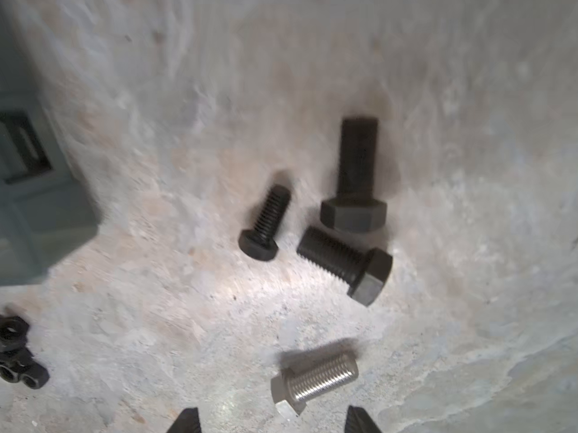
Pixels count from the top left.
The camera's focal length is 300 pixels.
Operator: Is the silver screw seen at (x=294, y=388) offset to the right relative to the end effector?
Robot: Yes.
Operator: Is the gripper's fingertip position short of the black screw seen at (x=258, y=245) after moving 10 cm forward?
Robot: No.
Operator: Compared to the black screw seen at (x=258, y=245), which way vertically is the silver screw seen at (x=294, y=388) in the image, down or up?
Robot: Down.
